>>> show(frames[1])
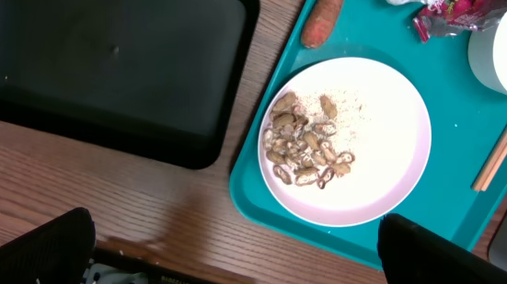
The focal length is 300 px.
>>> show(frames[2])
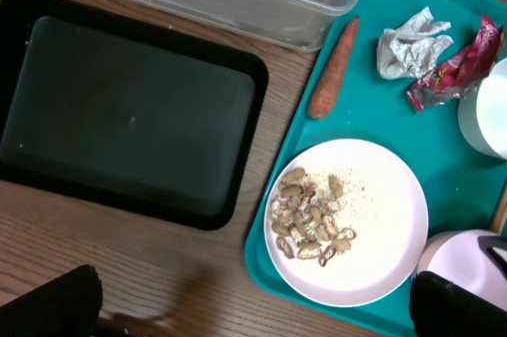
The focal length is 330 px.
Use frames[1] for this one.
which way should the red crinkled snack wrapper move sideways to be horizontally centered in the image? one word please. Left
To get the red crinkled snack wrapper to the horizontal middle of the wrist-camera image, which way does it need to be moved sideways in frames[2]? Left
